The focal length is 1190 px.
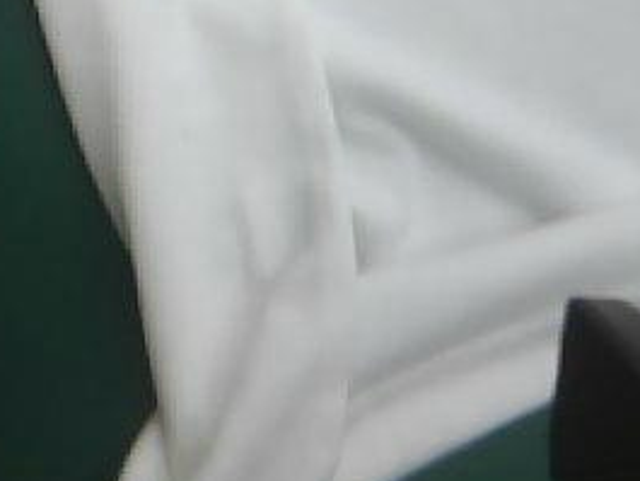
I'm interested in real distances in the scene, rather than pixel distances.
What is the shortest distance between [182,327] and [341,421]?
0.040m

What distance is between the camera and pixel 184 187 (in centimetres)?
26.0

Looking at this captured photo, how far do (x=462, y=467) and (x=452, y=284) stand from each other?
4.0 cm

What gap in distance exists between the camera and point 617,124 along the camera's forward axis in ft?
0.925

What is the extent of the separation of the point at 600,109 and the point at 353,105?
0.058 m

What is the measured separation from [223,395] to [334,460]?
1.08 inches

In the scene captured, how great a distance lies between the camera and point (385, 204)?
0.271 meters

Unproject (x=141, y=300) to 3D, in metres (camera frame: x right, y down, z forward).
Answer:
(-0.039, 0.013, 0.260)

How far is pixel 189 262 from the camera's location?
0.260 m

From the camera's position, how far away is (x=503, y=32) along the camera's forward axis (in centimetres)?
27.6

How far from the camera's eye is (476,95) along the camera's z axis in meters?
0.275

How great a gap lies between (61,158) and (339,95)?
0.064 meters

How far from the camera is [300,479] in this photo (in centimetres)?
25.9

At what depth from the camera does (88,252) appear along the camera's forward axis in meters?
0.258

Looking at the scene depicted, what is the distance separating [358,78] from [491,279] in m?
0.054

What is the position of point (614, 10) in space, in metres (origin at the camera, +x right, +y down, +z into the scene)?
(0.069, -0.054, 0.281)

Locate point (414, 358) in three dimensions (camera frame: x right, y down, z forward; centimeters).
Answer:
(2.0, 2.6, 27.3)

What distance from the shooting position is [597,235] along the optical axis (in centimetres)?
28.1
